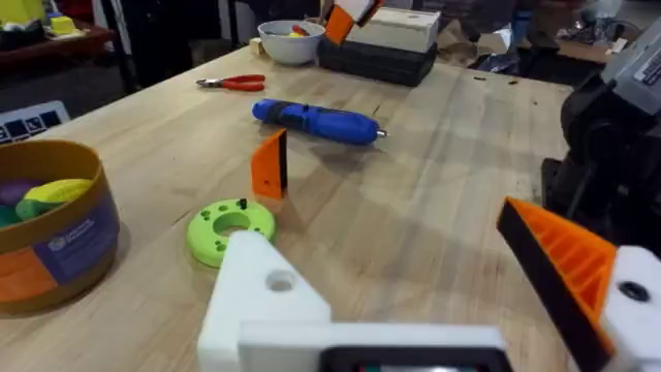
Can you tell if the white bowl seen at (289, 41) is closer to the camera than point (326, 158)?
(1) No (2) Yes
(1)

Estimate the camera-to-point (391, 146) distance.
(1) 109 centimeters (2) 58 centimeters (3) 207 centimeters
(2)

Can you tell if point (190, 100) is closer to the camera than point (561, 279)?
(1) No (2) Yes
(1)

